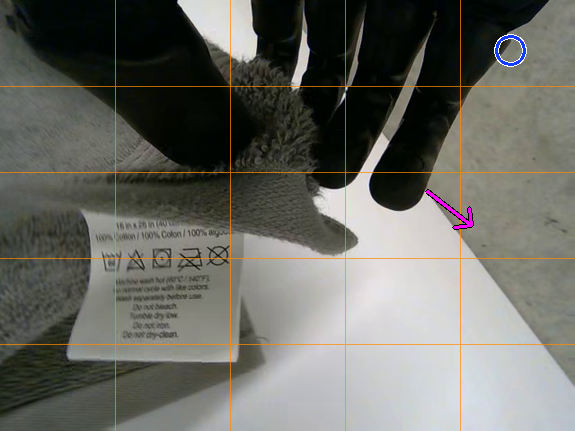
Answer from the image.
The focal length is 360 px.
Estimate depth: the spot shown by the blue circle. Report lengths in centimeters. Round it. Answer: 46
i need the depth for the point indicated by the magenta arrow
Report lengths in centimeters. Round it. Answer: 53
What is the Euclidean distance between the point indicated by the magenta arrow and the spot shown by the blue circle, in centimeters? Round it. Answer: 24
